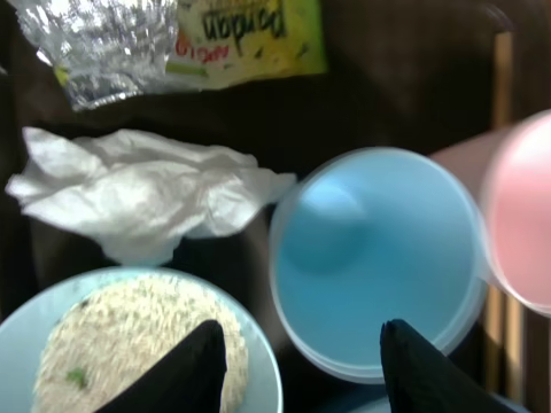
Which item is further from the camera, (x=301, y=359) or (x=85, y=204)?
(x=301, y=359)

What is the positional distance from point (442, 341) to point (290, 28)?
15.5 cm

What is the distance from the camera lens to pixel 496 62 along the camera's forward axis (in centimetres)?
20.9

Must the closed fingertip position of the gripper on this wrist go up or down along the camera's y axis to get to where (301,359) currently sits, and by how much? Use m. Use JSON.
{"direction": "down", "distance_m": 0.052}

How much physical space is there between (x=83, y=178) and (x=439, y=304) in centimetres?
15.3

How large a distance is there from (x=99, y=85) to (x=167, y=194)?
62mm

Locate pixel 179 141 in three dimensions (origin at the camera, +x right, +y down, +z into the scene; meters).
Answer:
(-0.047, -0.032, 0.191)

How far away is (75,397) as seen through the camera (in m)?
0.18

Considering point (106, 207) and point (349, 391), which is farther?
point (349, 391)

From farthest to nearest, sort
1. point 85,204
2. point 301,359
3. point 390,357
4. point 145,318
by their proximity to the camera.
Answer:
point 301,359 > point 145,318 > point 85,204 > point 390,357

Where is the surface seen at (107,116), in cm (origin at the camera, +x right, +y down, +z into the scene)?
(-8.0, -4.3, 18.5)

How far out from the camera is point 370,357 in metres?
0.13

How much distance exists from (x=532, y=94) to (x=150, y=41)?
0.21m

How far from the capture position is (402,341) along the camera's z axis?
0.256 feet

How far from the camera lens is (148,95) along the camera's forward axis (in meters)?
0.19

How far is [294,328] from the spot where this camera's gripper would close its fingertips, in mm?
26

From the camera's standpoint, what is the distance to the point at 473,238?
0.405 ft

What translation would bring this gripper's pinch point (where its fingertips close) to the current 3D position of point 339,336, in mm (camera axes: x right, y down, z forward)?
(16, 12, 35)

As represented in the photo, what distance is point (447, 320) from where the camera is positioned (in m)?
0.13

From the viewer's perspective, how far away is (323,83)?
0.20 metres

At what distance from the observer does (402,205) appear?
15.3 cm

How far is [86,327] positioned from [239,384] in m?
0.08

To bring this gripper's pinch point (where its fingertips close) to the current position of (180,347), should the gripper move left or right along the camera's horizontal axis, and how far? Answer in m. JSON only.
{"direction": "left", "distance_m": 0.026}

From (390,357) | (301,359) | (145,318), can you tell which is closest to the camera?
(390,357)

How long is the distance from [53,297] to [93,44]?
0.11m

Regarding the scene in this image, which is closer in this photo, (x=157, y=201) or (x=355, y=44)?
(x=157, y=201)

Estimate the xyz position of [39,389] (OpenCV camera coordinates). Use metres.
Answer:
(-0.105, 0.082, 0.174)
